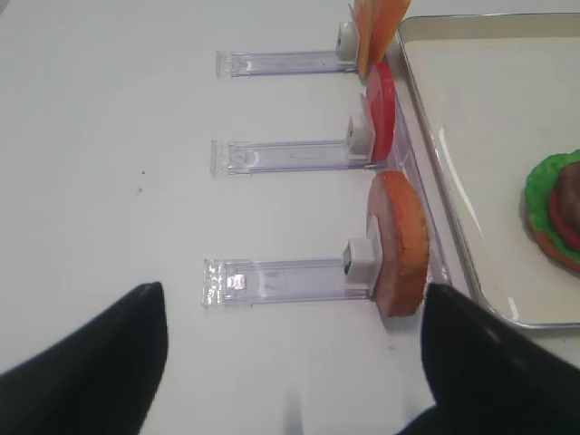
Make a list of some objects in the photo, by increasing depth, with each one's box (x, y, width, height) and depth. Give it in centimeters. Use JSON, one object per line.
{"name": "clear plastic rail", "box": [202, 258, 170, 50], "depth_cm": 34.0}
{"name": "orange toy cheese slice", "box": [368, 0, 43, 67], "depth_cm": 41.3}
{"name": "clear plastic rail", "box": [210, 140, 172, 37], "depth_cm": 41.5}
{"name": "orange toy cheese slice", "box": [353, 0, 20, 78], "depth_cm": 43.7}
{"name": "white tray", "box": [399, 14, 181, 314], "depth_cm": 46.3}
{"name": "clear plastic rail", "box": [216, 51, 140, 27], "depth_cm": 49.4}

